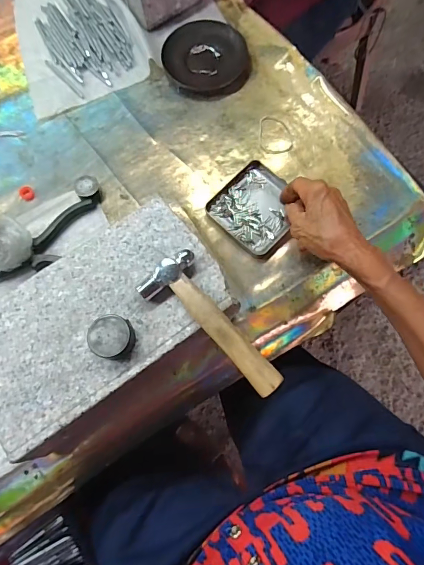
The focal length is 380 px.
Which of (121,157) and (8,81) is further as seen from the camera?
(8,81)

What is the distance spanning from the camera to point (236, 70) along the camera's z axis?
537 mm

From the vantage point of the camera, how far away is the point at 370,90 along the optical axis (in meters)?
1.242

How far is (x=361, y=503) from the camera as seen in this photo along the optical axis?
0.298 meters

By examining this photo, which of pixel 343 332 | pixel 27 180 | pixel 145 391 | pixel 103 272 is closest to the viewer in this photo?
pixel 103 272

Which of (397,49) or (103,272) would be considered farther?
(397,49)

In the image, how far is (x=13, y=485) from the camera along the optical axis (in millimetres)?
403

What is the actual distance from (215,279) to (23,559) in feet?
1.720

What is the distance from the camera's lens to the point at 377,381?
0.912 m

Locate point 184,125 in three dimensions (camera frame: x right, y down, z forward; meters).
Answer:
(-0.037, -0.213, 0.518)

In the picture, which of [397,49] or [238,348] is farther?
[397,49]

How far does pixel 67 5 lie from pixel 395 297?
0.637m

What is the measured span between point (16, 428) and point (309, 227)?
0.323 meters

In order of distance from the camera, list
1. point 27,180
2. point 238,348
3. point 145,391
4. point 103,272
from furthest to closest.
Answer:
point 27,180 > point 145,391 > point 103,272 > point 238,348

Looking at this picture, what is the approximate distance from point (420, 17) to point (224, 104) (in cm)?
131.5

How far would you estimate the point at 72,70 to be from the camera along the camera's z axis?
549 mm

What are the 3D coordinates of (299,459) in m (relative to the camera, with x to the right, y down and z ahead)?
(0.096, 0.194, 0.418)

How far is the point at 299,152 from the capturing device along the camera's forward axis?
494 mm

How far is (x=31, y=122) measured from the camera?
53.0 centimetres

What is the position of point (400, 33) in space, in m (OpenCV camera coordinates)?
(0.659, -0.872, 1.333)

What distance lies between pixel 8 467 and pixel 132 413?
0.134 m

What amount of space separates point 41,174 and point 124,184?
4.55 inches

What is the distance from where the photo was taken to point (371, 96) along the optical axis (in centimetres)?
122.9
